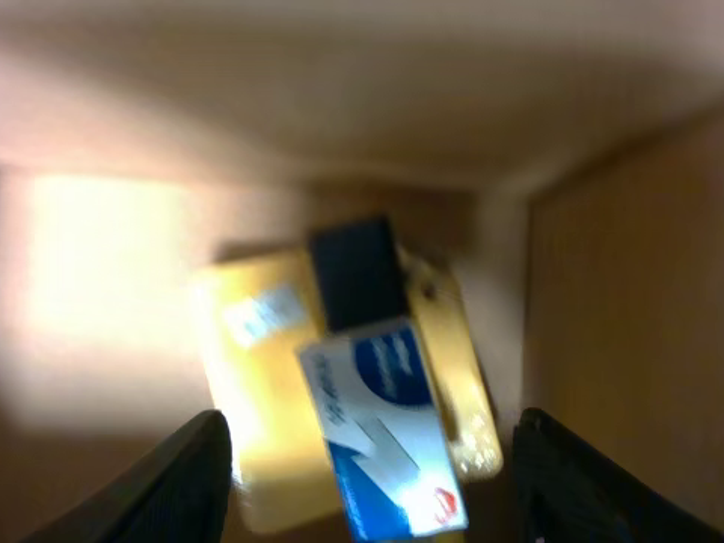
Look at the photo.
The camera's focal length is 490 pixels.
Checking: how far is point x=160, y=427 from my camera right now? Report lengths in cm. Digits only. 16.2
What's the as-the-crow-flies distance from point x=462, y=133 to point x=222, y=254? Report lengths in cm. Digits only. 9.1
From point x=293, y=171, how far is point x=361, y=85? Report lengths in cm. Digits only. 6.1
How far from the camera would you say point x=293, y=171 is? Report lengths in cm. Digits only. 14.8
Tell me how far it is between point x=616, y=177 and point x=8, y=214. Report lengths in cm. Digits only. 18.4
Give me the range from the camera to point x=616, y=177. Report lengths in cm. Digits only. 11.0
